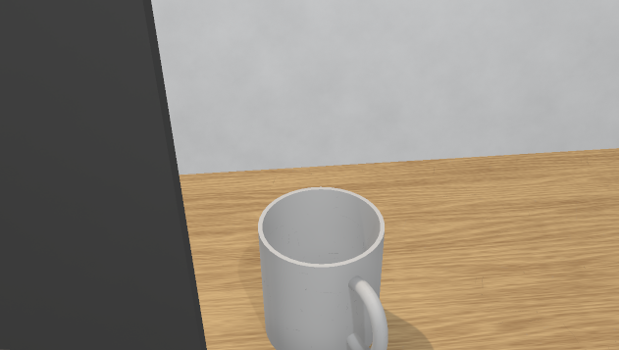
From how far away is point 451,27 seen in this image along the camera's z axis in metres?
0.771

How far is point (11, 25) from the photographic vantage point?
0.763 ft

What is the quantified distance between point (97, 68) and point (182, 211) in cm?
7.3

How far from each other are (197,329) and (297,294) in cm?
11.8

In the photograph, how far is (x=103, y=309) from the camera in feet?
1.032

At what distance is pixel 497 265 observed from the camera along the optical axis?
0.547 m

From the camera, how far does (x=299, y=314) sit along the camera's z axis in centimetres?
43.4

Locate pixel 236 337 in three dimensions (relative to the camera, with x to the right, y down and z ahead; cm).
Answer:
(-5.5, 12.3, 48.5)

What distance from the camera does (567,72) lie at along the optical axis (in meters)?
0.819

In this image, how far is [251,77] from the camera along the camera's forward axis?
0.783m

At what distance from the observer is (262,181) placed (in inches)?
25.65

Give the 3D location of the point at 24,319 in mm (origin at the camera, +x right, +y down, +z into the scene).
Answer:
(-144, 73, 325)

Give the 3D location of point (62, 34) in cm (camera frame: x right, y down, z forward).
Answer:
(-8.8, -5.0, 23.3)

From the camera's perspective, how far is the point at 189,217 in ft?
1.988

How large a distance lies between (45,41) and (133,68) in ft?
0.106
